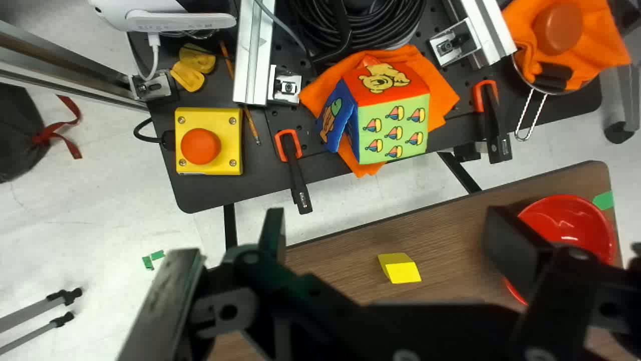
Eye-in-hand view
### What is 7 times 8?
56

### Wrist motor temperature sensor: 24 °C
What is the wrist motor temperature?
24 °C

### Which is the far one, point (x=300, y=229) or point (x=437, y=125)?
point (x=300, y=229)

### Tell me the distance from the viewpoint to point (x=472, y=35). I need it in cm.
45.4 centimeters

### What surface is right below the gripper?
A brown wood-look tabletop

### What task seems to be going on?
The robot seems to be about to pick up the yellow block, perhaps to put it in the red bowl.

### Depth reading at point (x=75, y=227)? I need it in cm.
117.8 centimeters

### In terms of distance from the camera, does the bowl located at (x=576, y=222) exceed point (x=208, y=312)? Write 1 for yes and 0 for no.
1

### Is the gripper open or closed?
Open

